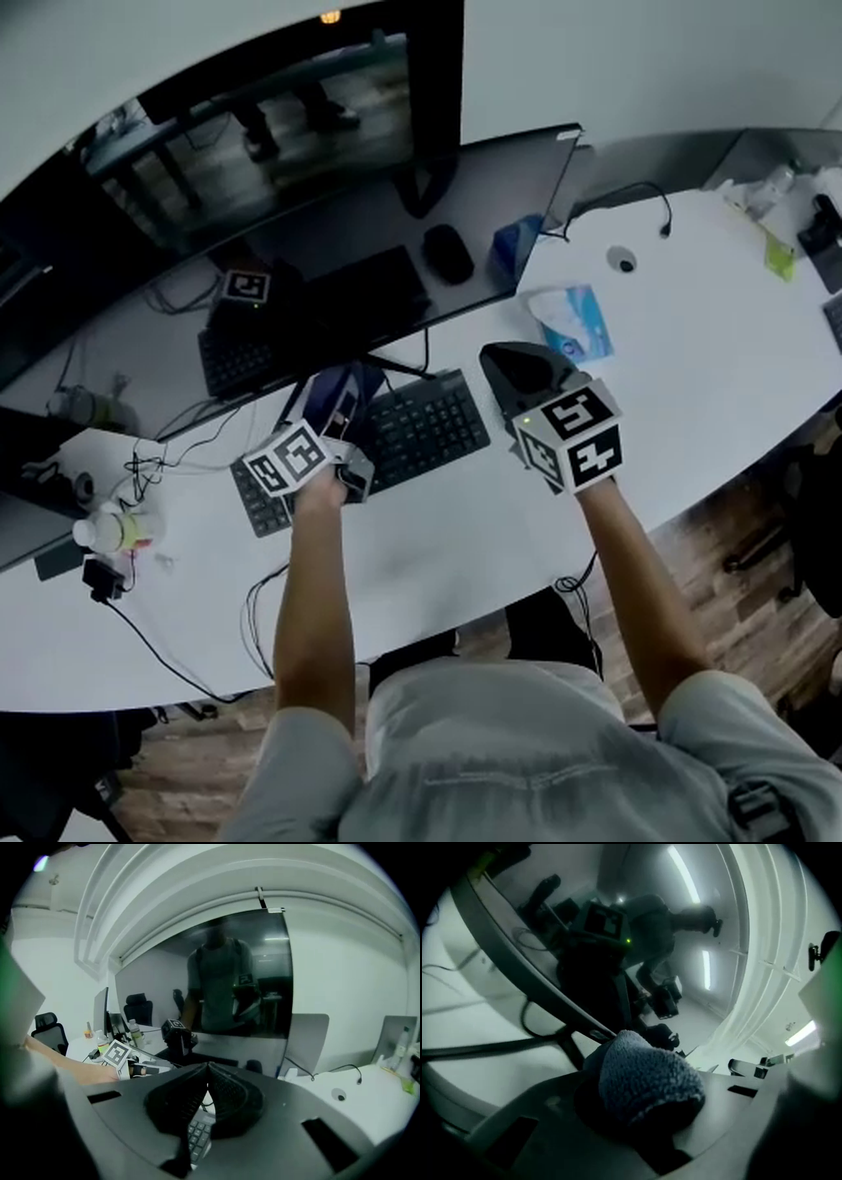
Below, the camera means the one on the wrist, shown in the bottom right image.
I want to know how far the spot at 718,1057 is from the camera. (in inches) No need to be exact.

80 inches.

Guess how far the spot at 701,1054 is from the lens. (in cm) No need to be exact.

228 centimetres.

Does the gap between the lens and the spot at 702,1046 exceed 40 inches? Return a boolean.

True

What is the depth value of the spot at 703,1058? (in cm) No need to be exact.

222 centimetres.

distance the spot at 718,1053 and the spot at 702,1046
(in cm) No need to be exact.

109 centimetres.

